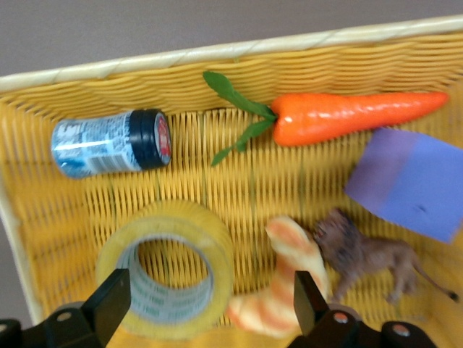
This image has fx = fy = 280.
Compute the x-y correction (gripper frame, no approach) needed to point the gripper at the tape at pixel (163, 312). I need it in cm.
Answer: left by 5.1 cm and down by 7.1 cm
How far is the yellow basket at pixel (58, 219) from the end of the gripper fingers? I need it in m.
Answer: ~0.167 m
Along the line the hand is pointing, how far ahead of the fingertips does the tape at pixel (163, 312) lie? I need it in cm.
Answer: ~7.6 cm
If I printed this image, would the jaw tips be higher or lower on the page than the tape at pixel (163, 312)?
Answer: higher
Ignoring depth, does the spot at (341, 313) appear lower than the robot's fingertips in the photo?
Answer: yes
